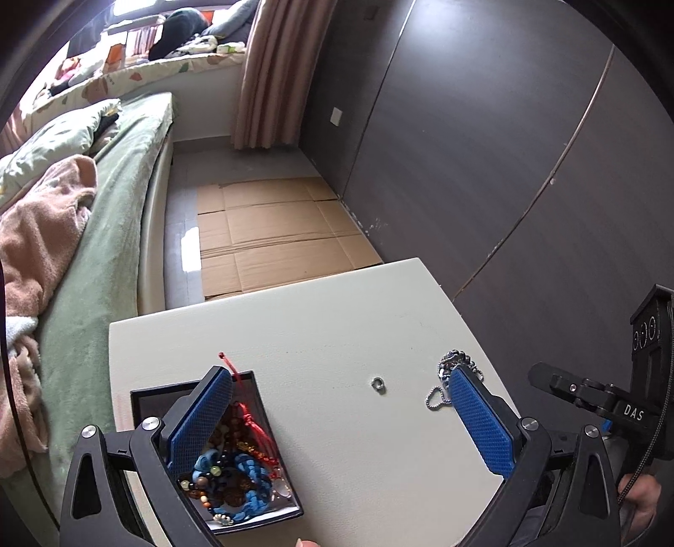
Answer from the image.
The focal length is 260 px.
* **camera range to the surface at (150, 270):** 478 millimetres.
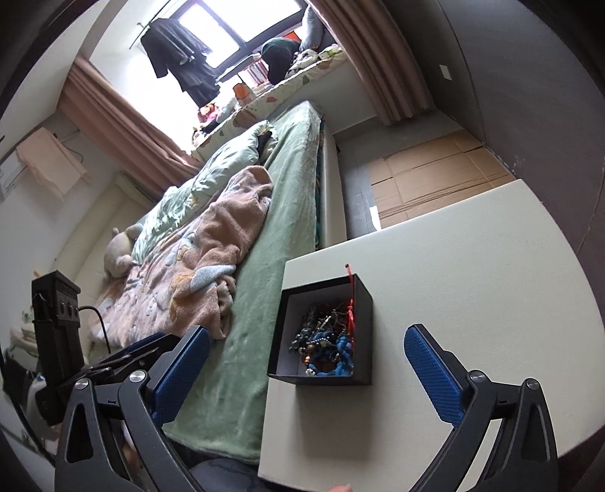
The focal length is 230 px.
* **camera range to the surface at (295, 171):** 684 millimetres.
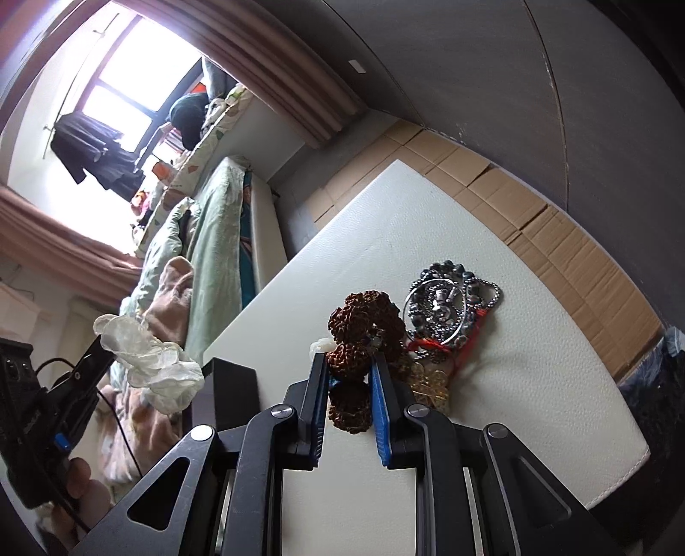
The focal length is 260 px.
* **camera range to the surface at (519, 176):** 612 millimetres.
